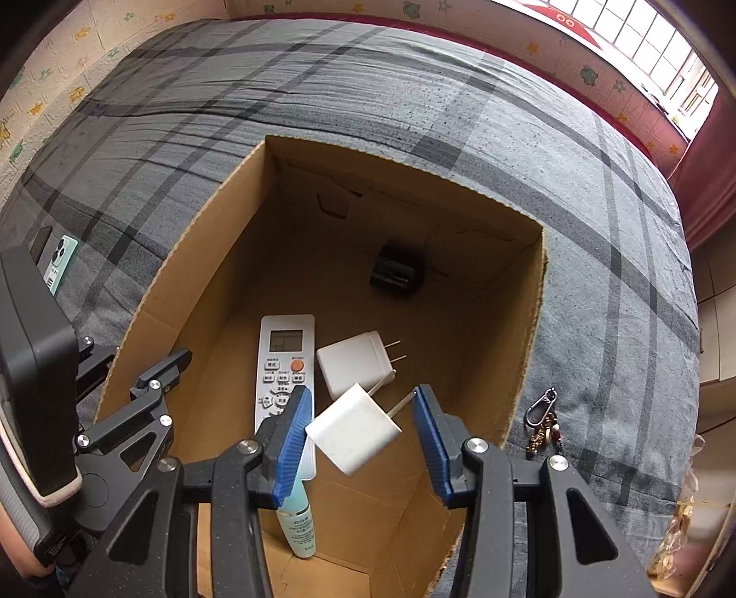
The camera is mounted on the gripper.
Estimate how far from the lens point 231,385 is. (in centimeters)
Roughly 22.7 cm from the viewpoint.
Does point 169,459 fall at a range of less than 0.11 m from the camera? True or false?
true
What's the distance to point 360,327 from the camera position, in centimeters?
It's 24.7 cm away.
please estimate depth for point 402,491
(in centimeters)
20.4 cm from the camera.
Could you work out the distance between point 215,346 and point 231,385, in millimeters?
It comes to 40 mm.
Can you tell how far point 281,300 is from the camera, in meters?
The camera is 0.252 m from point 281,300.
